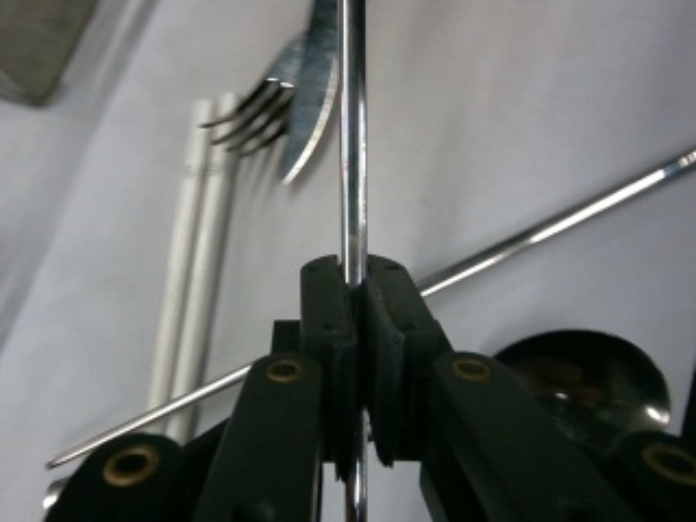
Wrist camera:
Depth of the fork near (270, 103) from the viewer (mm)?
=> 174 mm, roughly.
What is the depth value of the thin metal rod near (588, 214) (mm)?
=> Its depth is about 157 mm.
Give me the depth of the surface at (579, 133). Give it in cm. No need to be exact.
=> Maybe 16 cm.
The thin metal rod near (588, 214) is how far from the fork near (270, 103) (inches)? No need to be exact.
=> Estimated: 5 in.
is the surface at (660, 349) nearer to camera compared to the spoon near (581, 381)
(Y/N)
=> N.
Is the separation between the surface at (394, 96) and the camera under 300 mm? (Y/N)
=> Y.
